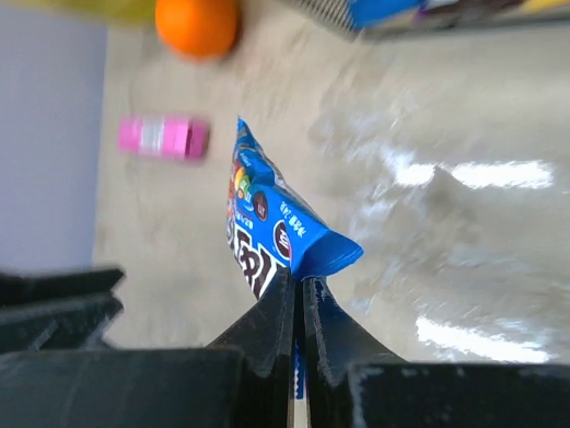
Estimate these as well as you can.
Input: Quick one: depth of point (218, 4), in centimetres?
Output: 39.2
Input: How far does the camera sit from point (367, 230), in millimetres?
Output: 294
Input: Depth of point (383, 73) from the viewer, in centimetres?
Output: 29.1
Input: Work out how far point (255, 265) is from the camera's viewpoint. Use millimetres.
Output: 163
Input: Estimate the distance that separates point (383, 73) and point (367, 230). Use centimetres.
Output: 10.7
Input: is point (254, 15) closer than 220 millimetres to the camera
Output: Nope
